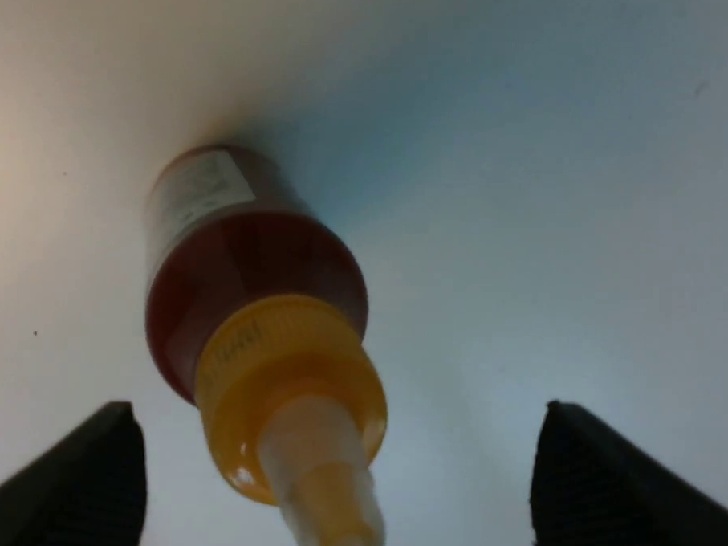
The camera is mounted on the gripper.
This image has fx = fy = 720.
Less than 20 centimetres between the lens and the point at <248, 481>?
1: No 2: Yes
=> 2
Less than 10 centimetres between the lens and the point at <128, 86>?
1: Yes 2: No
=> 2
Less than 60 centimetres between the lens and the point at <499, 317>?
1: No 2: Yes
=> 2
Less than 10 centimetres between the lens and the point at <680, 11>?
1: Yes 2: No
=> 2
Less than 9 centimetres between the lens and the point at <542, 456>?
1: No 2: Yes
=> 1
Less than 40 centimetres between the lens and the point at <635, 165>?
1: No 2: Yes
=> 2
